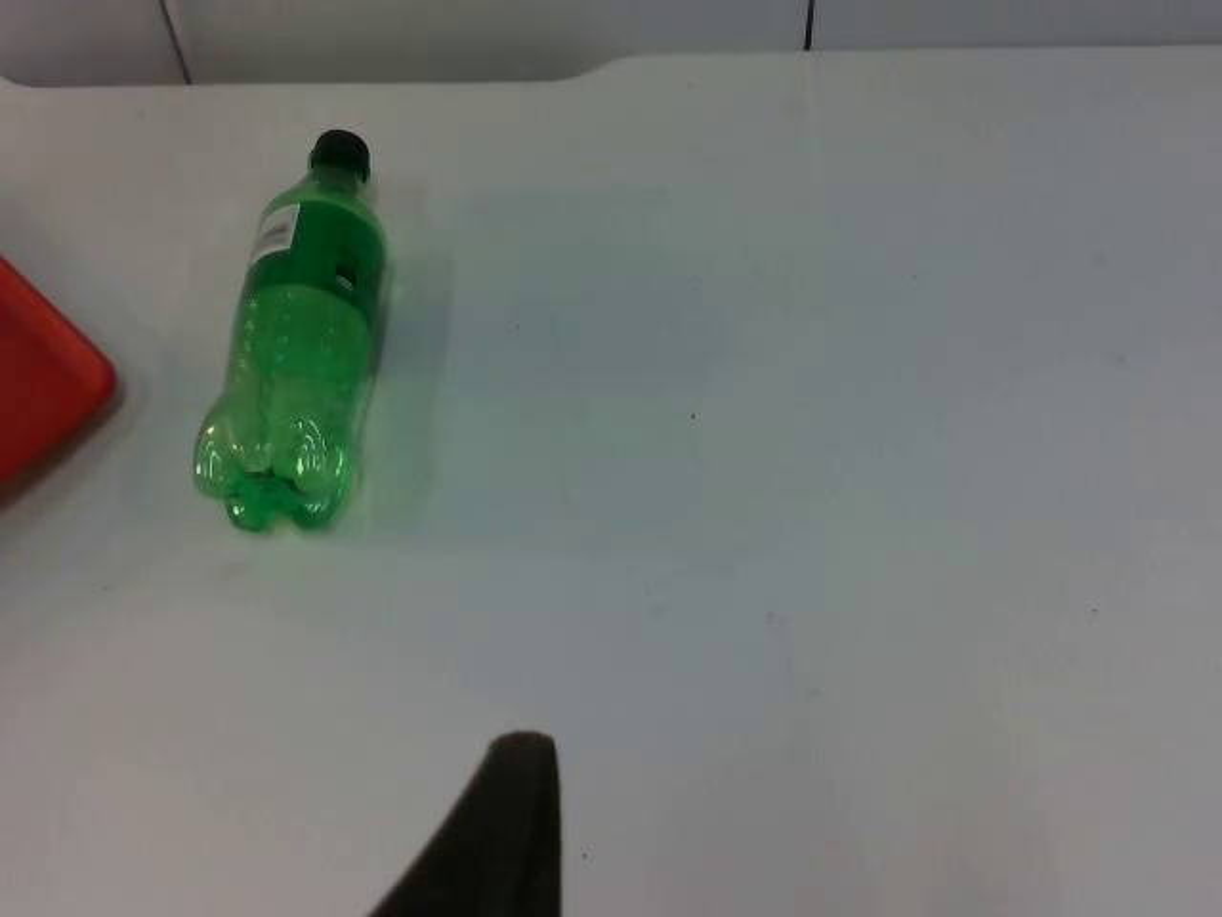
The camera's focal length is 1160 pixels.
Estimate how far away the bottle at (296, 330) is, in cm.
49.0
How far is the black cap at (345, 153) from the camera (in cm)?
55.9
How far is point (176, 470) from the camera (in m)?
0.519
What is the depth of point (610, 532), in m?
0.488
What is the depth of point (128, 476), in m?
0.518
